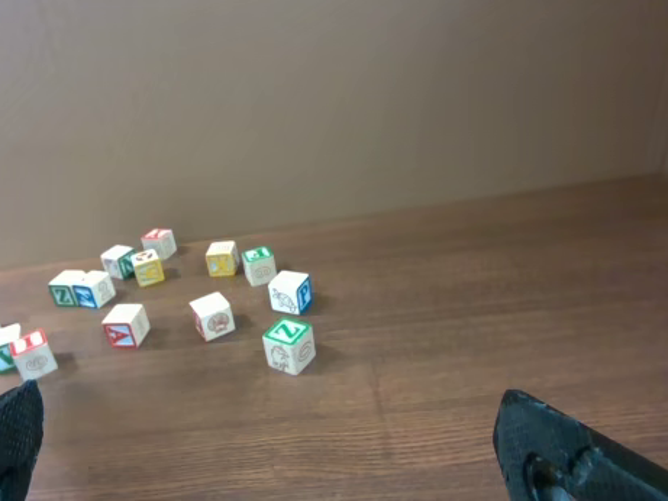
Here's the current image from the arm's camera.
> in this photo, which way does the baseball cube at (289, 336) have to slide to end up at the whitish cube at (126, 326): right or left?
Left
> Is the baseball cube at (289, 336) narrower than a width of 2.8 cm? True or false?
False
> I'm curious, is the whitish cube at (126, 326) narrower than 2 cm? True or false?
False
